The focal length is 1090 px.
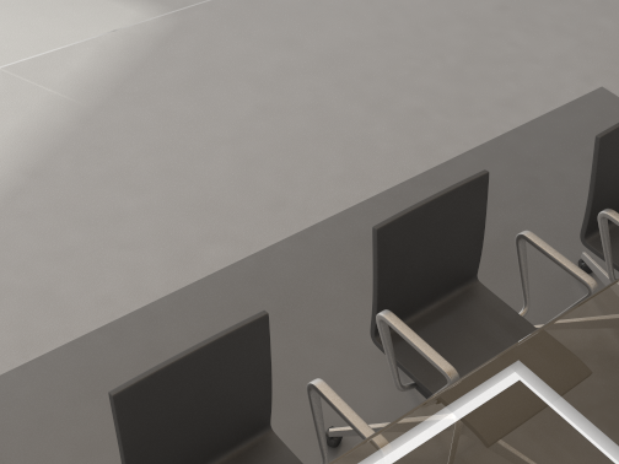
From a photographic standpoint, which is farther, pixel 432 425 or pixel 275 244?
pixel 275 244

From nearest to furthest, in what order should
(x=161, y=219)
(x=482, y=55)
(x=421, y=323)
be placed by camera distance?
1. (x=421, y=323)
2. (x=161, y=219)
3. (x=482, y=55)

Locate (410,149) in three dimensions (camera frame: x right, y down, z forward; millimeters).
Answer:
(408, -334, 4370)

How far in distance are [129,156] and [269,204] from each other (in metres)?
0.60

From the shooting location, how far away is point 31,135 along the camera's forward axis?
167 inches

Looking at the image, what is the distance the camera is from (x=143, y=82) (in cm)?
457

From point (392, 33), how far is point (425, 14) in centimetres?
26

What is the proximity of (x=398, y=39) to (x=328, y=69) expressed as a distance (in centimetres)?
43

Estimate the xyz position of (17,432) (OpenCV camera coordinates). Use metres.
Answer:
(-0.85, 0.59, 3.21)

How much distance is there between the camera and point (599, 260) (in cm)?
396

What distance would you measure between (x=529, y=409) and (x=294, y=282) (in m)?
1.39

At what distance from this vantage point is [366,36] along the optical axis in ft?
16.3

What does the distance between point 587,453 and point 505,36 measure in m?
3.02

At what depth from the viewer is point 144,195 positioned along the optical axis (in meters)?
4.04

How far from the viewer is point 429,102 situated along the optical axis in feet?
15.2

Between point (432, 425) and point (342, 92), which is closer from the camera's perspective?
point (432, 425)

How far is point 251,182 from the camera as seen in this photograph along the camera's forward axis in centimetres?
414

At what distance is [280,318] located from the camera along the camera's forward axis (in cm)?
363

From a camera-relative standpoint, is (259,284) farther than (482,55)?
No

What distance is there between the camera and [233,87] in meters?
4.59

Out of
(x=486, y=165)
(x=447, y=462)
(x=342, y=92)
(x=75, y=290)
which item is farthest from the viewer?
(x=342, y=92)

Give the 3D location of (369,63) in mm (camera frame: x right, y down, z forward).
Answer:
(265, -751, 4814)

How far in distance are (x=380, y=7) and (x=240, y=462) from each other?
3.02 metres
